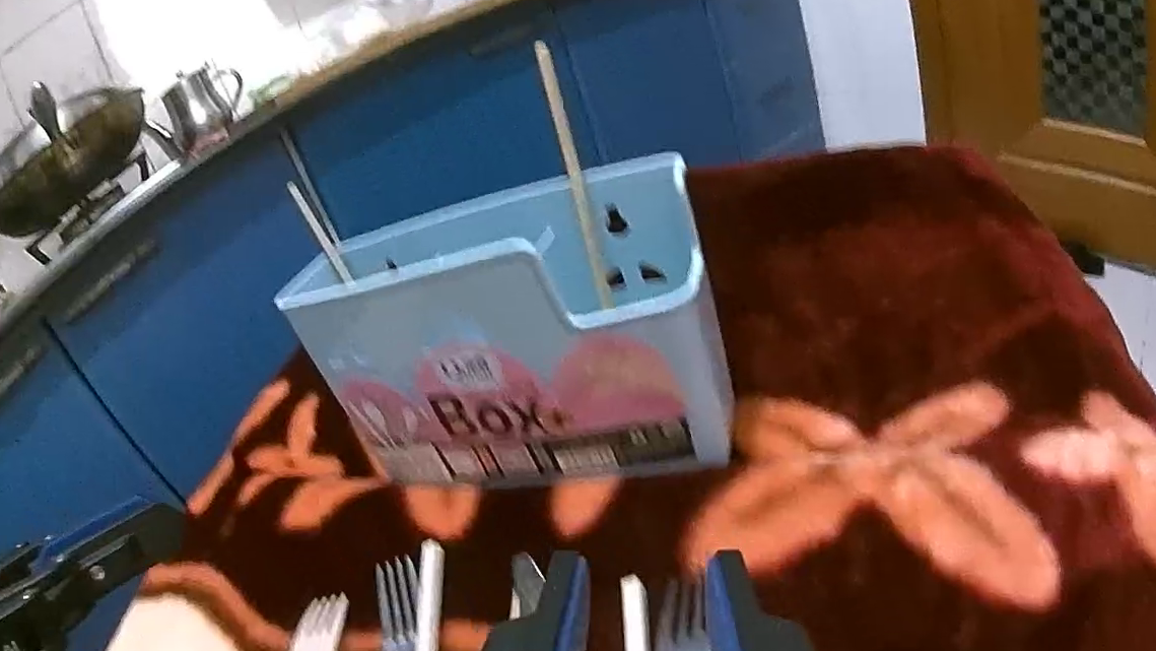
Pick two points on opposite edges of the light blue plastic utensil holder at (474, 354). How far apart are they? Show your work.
Physical size ≈ 13.4 cm
Edge pixels: (473, 201), (533, 483)
Apparent size = √((533 − 473)² + (483 − 201)²) = 288 px
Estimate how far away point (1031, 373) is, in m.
0.252
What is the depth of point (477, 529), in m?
0.267
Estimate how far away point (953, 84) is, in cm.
116.8
